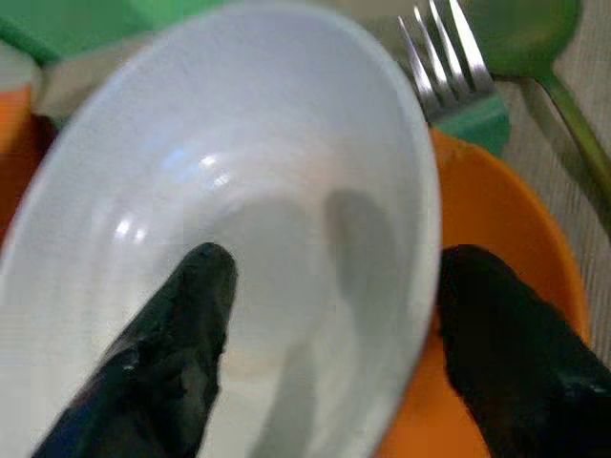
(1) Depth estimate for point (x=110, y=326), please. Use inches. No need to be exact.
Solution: 6
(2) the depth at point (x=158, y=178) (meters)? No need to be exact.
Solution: 0.17
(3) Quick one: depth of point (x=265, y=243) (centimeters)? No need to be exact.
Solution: 15
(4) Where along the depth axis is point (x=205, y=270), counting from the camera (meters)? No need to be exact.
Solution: 0.09
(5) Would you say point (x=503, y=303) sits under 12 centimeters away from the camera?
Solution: yes
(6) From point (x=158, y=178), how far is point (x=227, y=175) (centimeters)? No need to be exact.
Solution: 3
